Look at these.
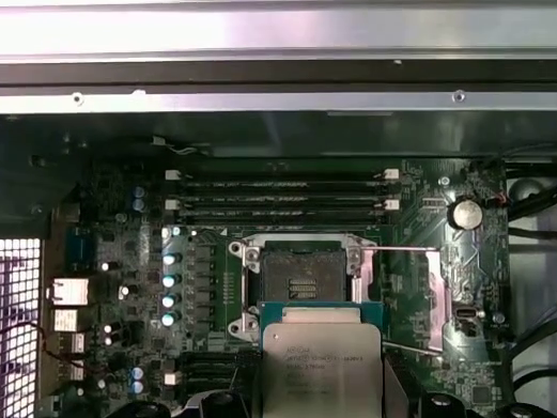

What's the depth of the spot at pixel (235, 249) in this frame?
It's 29.8 cm away.
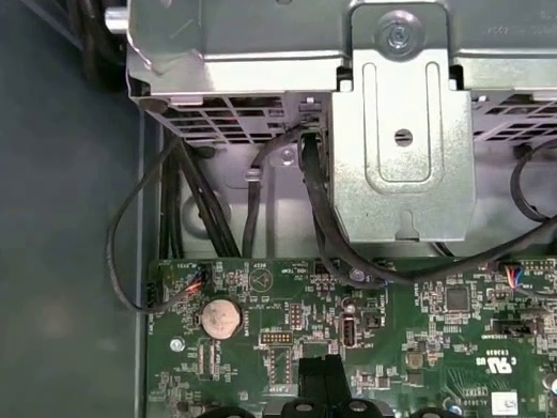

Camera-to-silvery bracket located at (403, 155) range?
It's 14.3 cm away.
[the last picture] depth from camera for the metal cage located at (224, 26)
Close to 15.0 cm.
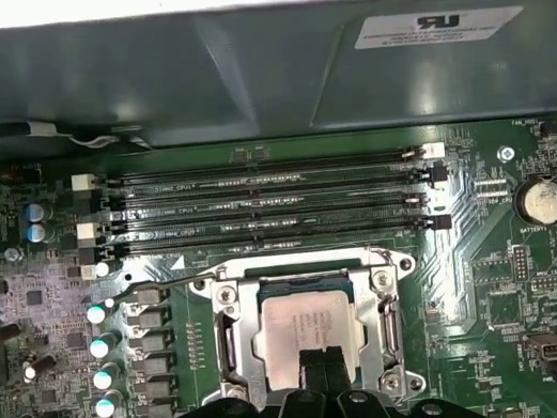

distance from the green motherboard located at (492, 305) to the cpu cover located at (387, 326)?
Best guess: 5.2 cm.
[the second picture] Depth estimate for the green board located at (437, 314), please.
I'd say 21.8 cm.
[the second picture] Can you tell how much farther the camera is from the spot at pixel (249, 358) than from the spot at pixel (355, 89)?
7.7 cm more distance.
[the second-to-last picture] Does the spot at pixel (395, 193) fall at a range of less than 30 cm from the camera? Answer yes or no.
Yes
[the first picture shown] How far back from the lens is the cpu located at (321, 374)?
15.1 cm, roughly.
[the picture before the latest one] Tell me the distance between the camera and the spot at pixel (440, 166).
14.2 cm from the camera.
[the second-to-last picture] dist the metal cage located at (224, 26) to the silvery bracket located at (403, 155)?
I get 7.8 cm.
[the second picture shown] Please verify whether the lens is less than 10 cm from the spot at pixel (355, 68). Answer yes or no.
No
